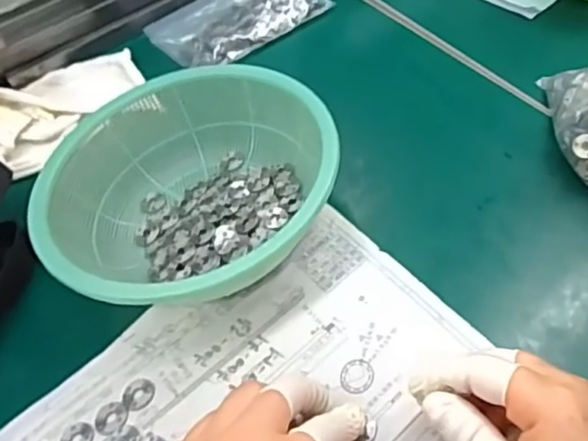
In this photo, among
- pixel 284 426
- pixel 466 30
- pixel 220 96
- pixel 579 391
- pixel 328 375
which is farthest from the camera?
pixel 466 30

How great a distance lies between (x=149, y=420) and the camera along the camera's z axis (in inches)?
14.55

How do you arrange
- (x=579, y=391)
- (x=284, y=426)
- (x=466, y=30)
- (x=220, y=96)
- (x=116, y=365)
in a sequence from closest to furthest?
(x=579, y=391) < (x=284, y=426) < (x=116, y=365) < (x=220, y=96) < (x=466, y=30)

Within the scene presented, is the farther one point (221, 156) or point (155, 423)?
point (221, 156)

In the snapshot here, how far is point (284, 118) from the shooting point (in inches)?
17.72

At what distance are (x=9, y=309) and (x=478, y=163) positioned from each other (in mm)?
328

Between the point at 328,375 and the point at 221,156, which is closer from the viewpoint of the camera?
the point at 328,375

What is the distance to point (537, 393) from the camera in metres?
0.26

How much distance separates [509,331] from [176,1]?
1.497ft

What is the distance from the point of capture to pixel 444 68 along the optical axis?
0.50 meters

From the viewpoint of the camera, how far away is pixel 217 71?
44.2 centimetres

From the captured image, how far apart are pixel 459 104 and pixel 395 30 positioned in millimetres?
114

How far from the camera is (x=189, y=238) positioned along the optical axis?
429mm

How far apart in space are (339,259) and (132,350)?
0.445 feet

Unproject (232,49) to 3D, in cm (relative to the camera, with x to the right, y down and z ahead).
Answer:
(-5.3, -15.6, 54.9)

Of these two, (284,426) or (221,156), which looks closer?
(284,426)

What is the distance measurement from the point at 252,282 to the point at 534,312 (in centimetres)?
18.1

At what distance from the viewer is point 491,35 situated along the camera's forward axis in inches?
20.30

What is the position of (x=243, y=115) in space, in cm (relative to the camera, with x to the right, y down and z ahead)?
(-3.6, -8.1, 46.3)

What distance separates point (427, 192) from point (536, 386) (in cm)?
19.6

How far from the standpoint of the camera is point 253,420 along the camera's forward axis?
0.943 feet

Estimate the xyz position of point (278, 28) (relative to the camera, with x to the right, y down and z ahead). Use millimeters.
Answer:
(-13, -182, 560)

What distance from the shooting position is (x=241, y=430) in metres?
0.28
